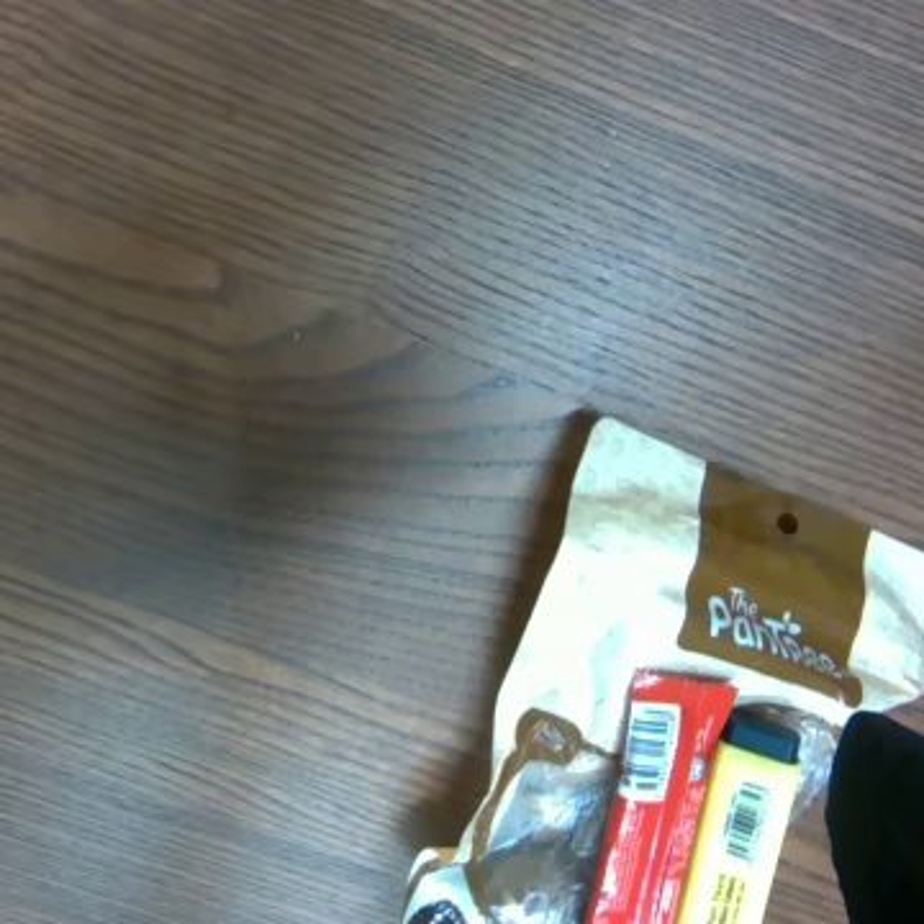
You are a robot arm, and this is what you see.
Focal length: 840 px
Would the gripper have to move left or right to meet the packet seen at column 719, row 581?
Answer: right
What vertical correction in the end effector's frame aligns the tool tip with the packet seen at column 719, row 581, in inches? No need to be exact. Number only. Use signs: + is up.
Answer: -3
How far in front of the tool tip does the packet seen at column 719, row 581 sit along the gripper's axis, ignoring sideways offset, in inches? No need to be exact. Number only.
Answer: 6
